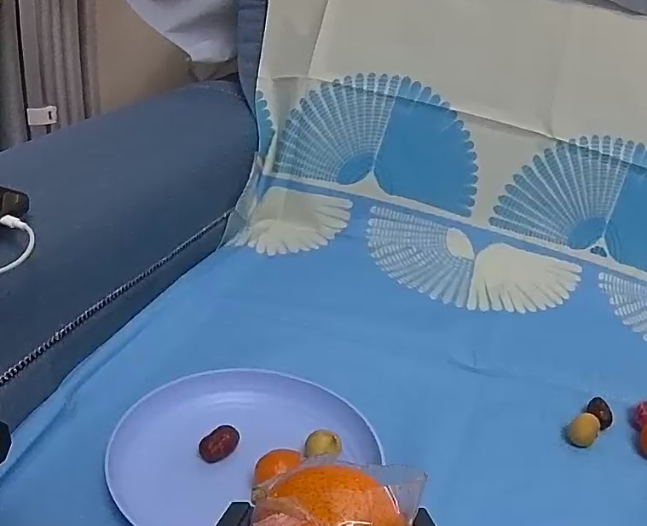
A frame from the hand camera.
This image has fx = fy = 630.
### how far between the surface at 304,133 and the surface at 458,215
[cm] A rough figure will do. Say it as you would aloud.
twenty-three centimetres

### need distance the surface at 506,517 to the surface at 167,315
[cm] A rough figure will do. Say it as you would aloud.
thirty-eight centimetres

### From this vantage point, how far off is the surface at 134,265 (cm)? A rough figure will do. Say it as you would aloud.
sixty-two centimetres

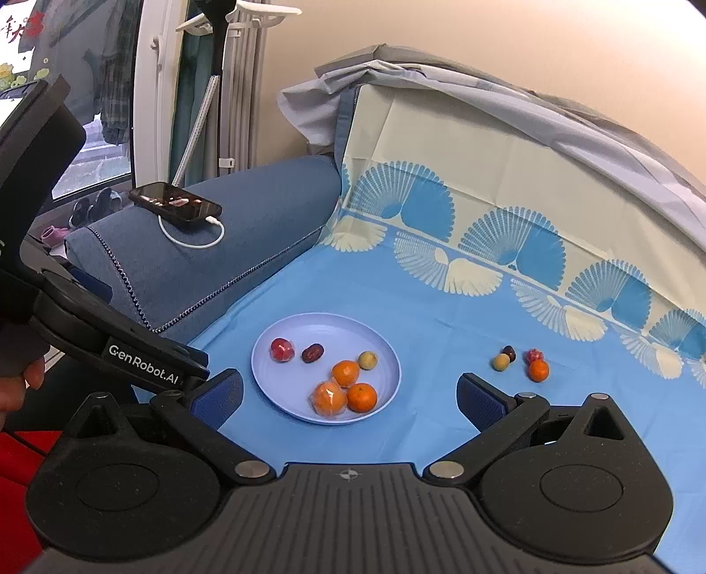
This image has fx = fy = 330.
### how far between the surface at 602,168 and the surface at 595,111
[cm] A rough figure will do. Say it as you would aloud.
twenty-one centimetres

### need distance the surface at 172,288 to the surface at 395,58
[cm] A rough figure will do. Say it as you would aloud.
seventy-seven centimetres

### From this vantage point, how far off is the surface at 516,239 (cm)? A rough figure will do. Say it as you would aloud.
seventy-two centimetres

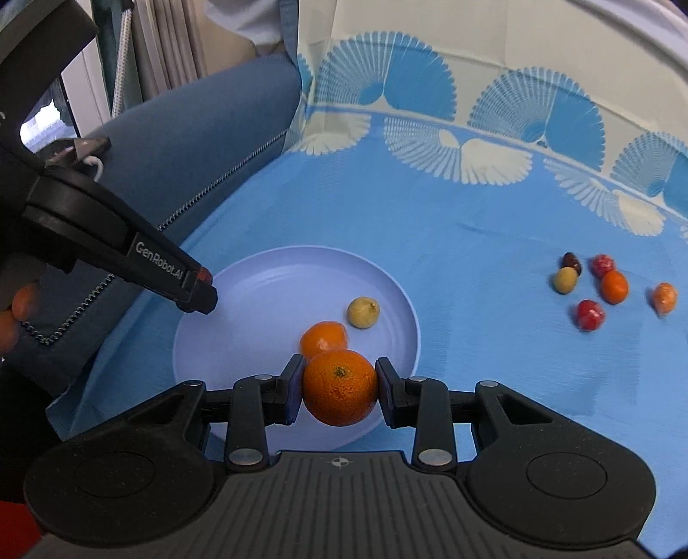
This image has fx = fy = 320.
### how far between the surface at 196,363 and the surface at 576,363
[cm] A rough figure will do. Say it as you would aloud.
thirty-four centimetres

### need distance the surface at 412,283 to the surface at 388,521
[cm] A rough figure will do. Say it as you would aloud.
twenty-eight centimetres

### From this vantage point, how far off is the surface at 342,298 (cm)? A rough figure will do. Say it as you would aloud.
twenty-nine centimetres

